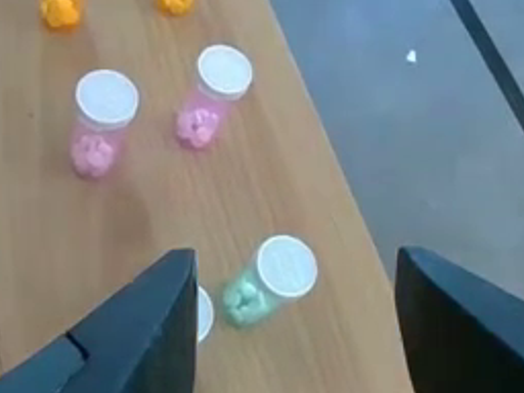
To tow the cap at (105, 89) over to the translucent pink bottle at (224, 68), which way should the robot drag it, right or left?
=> Right
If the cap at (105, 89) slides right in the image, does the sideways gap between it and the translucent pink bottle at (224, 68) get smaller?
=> Yes
